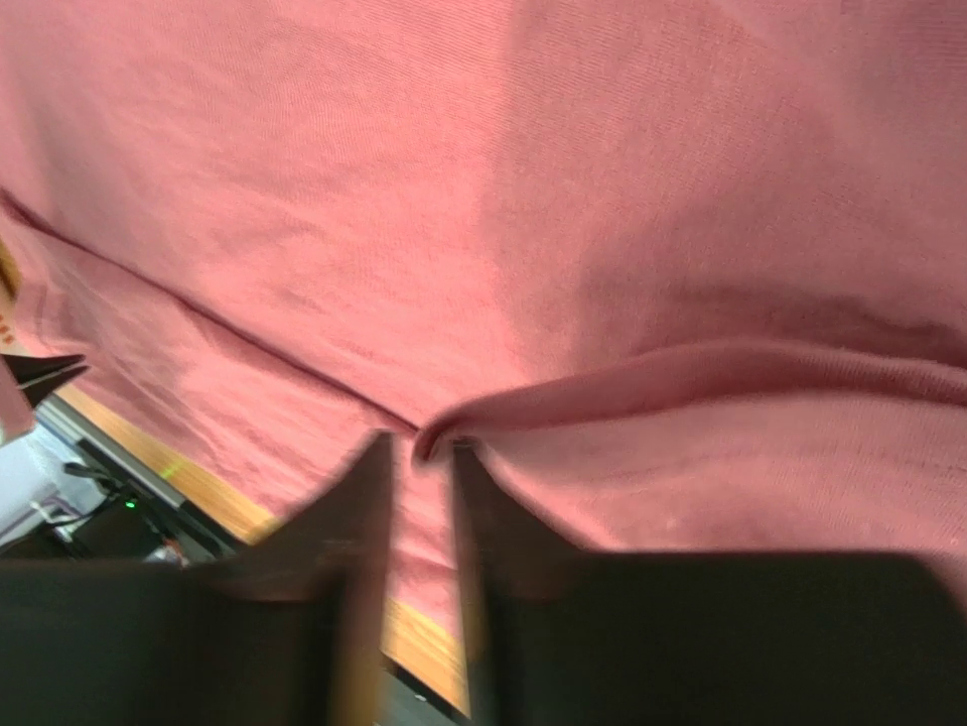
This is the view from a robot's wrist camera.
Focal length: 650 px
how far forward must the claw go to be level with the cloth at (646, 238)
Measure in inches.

1.4 in.

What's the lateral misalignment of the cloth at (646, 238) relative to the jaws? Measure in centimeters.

Right 5.2 cm.

